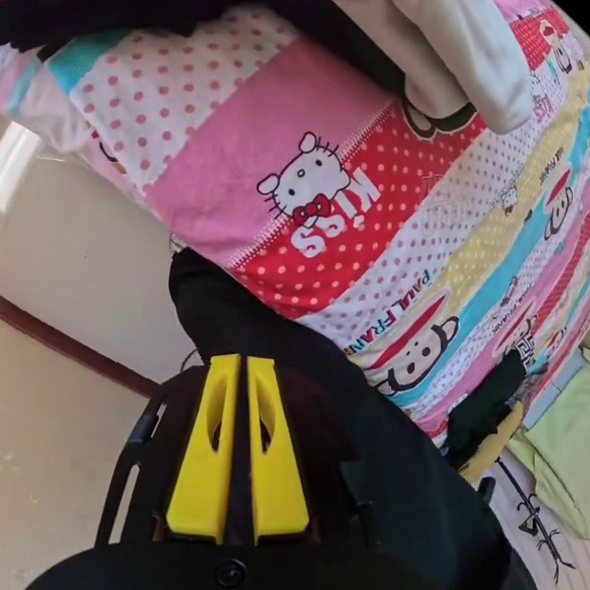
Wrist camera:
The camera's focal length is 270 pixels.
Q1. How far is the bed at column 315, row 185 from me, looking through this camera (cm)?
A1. 26.0 centimeters

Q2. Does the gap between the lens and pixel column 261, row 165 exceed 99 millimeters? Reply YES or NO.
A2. YES

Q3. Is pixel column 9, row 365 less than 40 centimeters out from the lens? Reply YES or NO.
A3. NO

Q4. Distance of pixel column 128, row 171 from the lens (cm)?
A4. 19.5 centimeters

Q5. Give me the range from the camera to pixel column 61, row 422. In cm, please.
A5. 51.6 centimeters

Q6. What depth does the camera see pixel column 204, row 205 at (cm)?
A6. 23.8 centimeters

